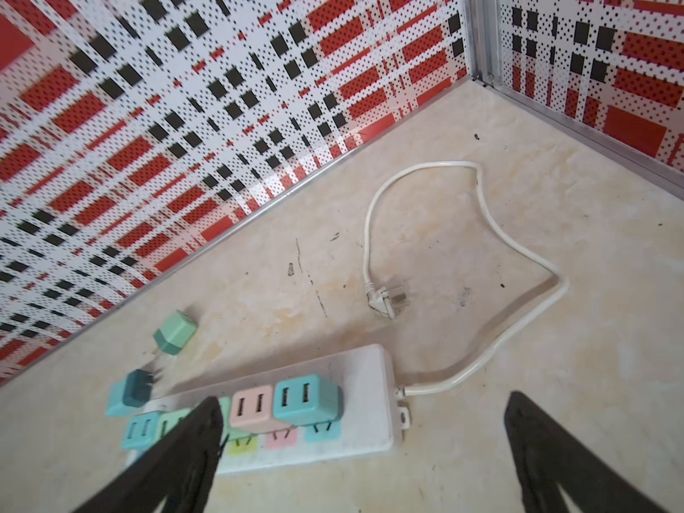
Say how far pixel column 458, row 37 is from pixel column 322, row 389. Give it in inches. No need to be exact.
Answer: 21 in.
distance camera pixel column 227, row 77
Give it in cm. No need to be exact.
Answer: 42 cm.
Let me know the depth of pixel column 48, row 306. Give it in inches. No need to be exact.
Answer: 23 in.
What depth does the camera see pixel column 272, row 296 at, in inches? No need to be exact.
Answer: 16 in.
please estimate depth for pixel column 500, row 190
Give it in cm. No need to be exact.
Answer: 32 cm.
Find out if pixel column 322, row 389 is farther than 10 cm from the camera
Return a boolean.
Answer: True
